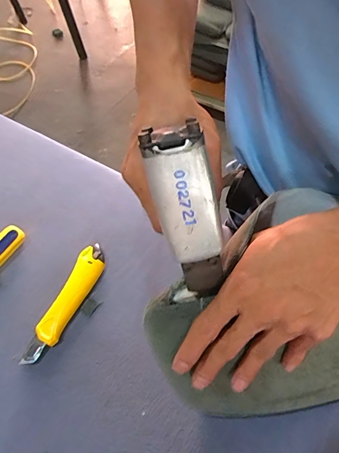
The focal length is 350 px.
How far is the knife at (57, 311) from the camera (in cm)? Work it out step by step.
Edge pixels: (99, 244), (26, 365)
Actual span across the view: about 18.0 cm
Span in the image = sqrt((99 - 26)^2 + (365 - 244)^2) = 141 px
Depth = focal length * actual span / span in the image = 350 * 18.0 / 141 = 44.7 cm
